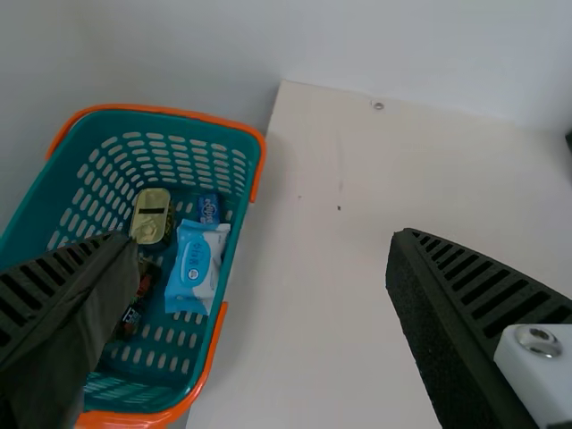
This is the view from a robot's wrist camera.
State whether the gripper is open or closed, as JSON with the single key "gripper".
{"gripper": "open"}
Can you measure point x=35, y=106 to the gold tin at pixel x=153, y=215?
Around 0.248 m, point to point.
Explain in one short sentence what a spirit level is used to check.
A spirit level is used to check whether a surface is perfectly horizontal or vertical.
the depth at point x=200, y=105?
It's roughly 0.688 m from the lens.
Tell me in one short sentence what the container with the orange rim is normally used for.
It is normally used for holding and carrying things.
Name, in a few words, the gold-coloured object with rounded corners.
A small metal tin
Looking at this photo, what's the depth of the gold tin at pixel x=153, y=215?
Close to 0.573 m.
